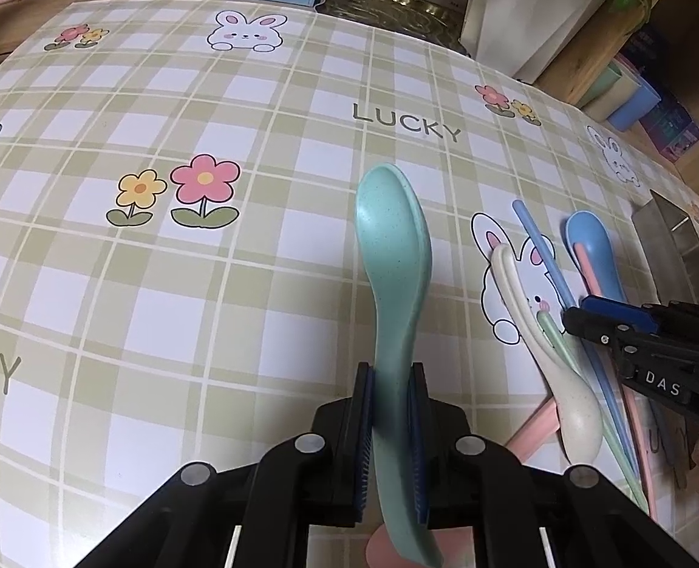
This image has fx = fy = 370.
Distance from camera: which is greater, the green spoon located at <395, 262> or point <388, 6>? point <388, 6>
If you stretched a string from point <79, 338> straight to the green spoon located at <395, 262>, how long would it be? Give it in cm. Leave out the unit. 15.1
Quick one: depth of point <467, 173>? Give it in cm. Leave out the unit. 26.1
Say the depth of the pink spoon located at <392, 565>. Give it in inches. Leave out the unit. 5.1
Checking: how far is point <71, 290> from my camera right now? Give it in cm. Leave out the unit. 15.2
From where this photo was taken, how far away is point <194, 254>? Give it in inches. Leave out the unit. 7.1
